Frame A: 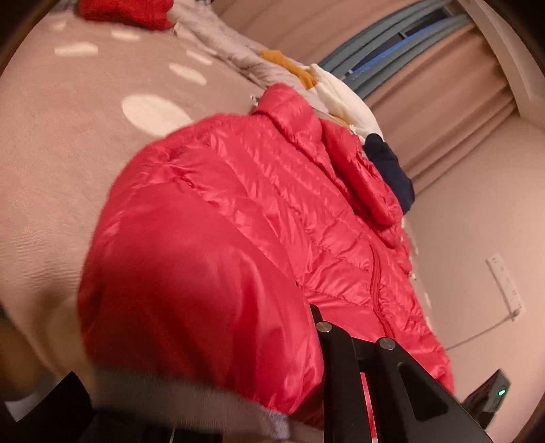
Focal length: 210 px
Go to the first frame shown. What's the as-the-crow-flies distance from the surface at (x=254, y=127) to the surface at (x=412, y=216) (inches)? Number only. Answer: 61.4
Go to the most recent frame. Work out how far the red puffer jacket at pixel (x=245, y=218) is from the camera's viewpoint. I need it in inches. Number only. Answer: 4.2
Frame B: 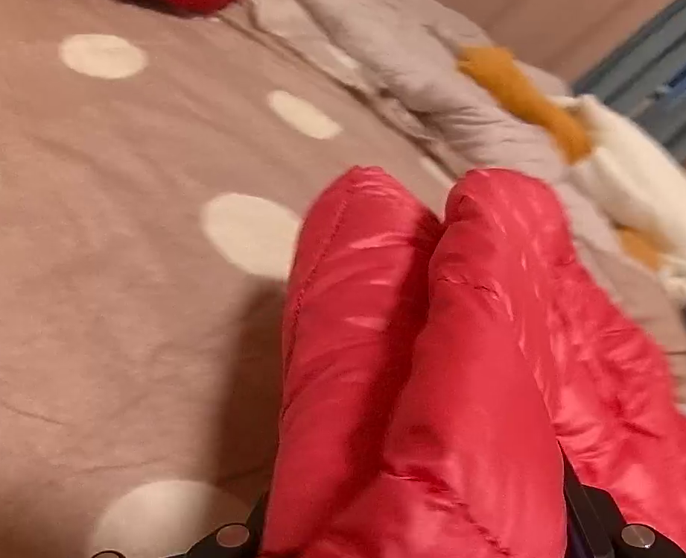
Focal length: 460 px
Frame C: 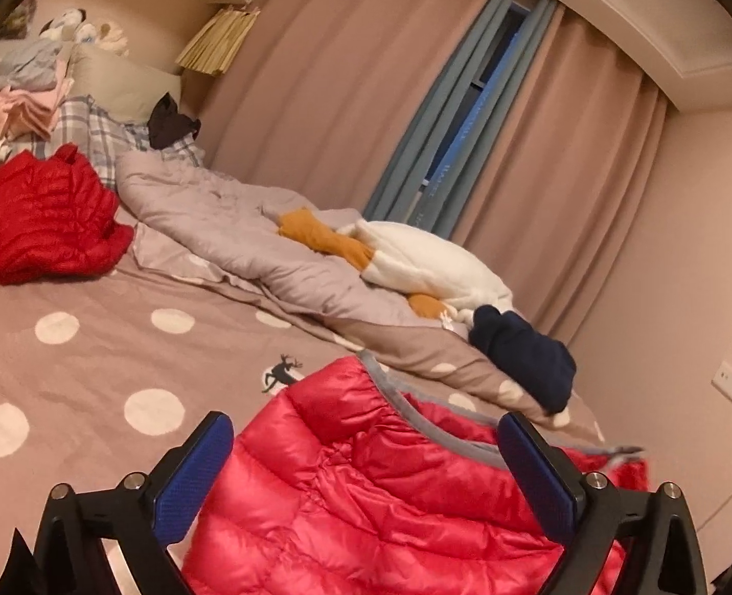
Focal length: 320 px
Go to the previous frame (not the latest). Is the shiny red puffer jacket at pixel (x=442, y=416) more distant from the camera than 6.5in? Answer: no
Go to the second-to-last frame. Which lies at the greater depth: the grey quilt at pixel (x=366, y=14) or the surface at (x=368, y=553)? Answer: grey quilt at pixel (x=366, y=14)
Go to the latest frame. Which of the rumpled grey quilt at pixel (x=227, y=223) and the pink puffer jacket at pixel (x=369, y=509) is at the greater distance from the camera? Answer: rumpled grey quilt
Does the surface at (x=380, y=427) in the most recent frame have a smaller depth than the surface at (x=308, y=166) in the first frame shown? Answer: yes
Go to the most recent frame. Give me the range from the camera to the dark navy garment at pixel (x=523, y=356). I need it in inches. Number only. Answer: 24.8
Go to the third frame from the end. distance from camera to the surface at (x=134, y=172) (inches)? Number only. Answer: 3.3
